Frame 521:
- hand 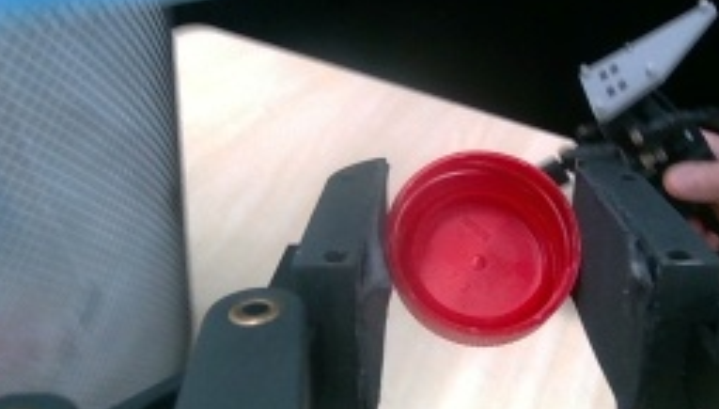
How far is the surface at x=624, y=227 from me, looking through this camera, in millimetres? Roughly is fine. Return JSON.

{"estimate_mm": 81}

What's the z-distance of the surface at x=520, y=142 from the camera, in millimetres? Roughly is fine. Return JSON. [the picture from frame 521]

{"estimate_mm": 519}

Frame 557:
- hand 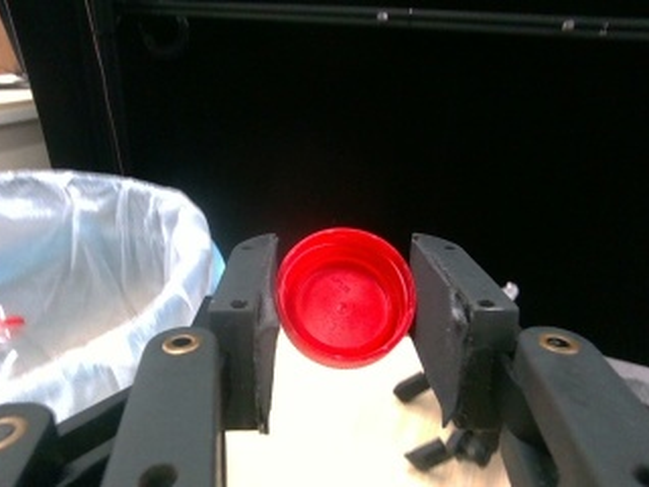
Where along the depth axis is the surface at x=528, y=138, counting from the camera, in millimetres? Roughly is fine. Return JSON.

{"estimate_mm": 1184}

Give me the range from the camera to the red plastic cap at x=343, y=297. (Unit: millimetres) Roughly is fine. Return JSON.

{"estimate_mm": 111}

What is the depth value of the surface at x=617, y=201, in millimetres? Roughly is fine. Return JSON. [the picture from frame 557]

{"estimate_mm": 1182}

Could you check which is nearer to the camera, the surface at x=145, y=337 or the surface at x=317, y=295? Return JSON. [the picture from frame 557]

{"estimate": "surface at x=317, y=295"}

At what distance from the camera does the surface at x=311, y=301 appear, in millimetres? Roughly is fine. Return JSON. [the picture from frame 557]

{"estimate_mm": 111}

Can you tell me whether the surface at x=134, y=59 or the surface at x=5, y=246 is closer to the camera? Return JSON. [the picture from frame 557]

{"estimate": "surface at x=5, y=246"}

